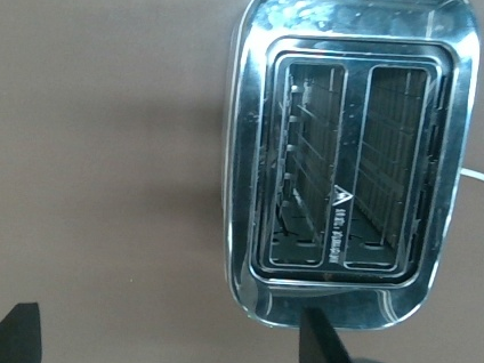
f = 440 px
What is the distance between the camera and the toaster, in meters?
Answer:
The range from the camera to the toaster is 0.288 metres.
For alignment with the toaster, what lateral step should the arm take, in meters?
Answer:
To line the gripper up with the toaster, it needs to move 0.107 metres right.
